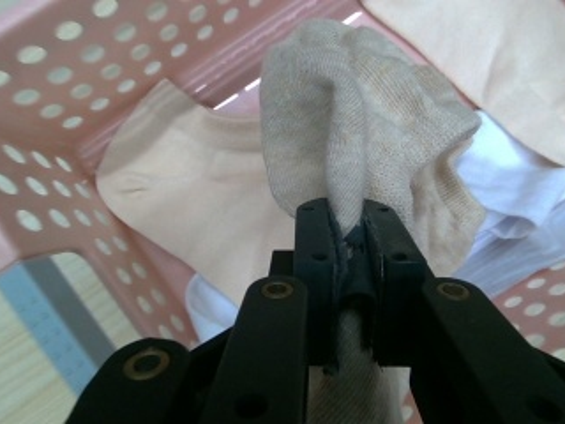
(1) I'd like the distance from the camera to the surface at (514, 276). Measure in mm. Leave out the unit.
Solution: 188
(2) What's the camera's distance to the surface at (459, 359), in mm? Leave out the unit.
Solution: 56
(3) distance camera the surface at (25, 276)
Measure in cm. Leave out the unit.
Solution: 12.2
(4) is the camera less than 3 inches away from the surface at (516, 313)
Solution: no
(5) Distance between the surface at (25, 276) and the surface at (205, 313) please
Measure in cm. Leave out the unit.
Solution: 8.7
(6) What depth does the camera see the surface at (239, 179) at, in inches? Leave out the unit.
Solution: 7.8
